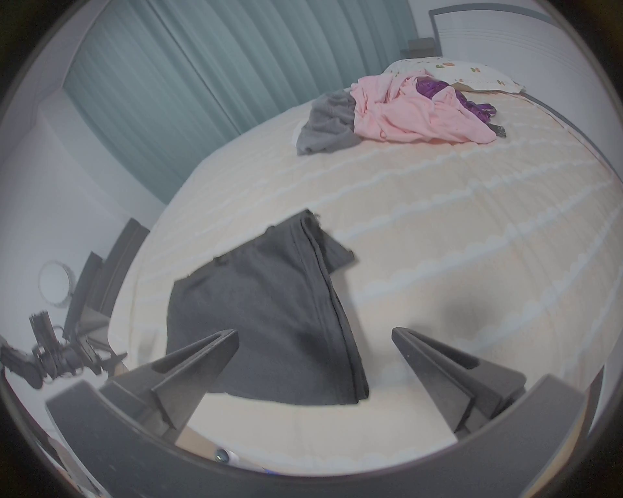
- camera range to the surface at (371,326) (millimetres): 137
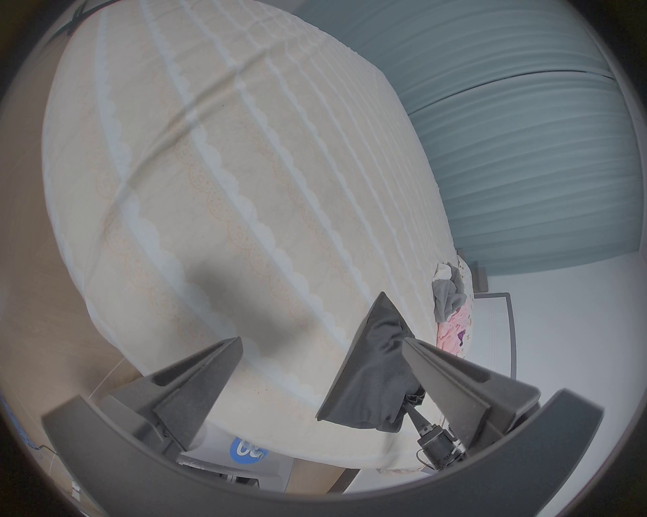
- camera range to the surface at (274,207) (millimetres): 160
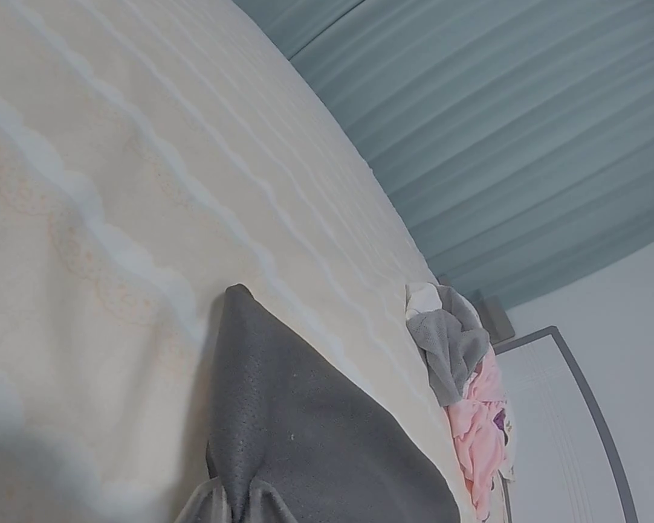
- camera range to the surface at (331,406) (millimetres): 165
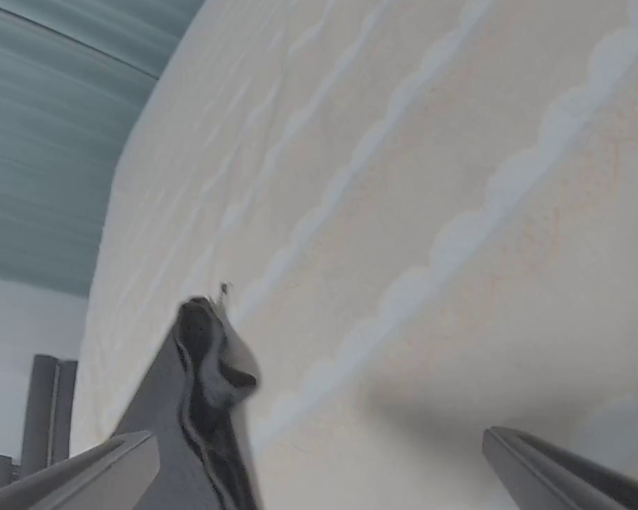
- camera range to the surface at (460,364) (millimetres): 110
